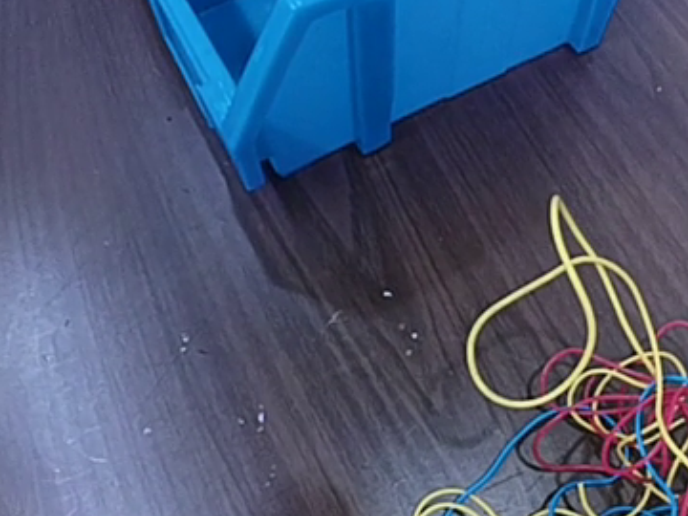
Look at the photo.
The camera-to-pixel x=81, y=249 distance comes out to 29.9 cm.
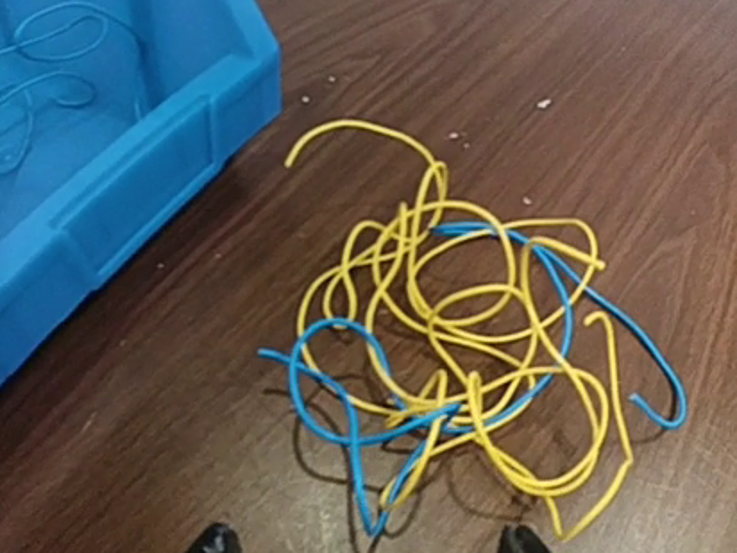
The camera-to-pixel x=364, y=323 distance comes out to 21.4 cm.
